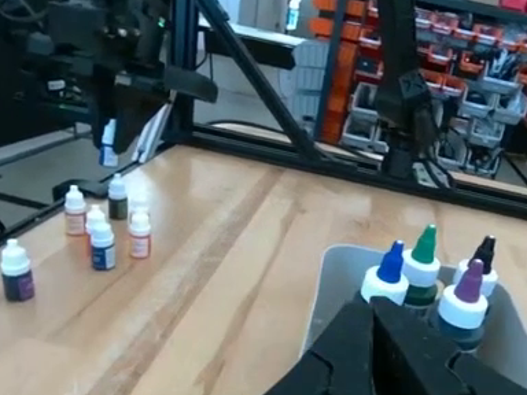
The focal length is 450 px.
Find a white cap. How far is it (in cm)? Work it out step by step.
Pixel: (14, 255)
Endpoints: (15, 239), (15, 274)
Size in pixels = 274 - 239 = 35 px
Physical size ~ 2.6 cm
Distance = focal length * physical size / size in pixels = 450 * 2.6 / 35 = 33.4 cm
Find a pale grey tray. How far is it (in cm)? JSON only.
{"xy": [505, 351], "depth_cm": 28.1}
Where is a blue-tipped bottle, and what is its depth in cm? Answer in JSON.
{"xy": [386, 283], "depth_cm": 27.0}
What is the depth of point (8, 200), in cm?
209.0
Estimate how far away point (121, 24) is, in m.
0.380
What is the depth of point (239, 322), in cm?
36.3
